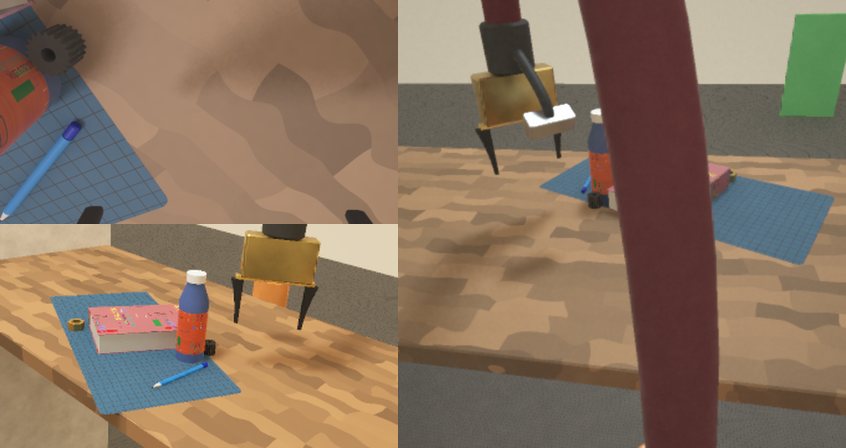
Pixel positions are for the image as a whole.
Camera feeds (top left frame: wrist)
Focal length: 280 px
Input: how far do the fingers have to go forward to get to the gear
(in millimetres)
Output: 56 millimeters
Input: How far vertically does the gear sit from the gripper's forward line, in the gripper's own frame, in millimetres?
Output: 50 millimeters up
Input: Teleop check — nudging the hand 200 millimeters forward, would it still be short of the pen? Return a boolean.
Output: false
